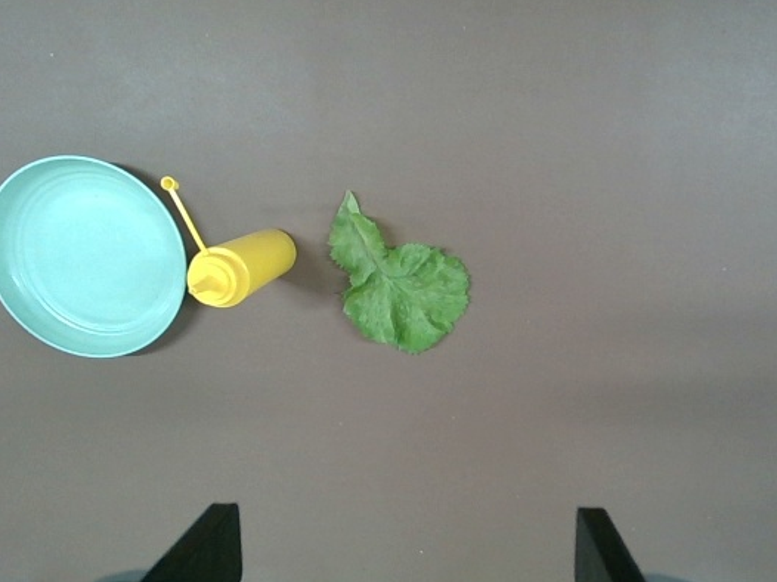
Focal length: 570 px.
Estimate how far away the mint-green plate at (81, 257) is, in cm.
56.4
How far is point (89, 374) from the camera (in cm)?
60.6
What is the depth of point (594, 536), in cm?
13.1
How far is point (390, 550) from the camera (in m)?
0.649
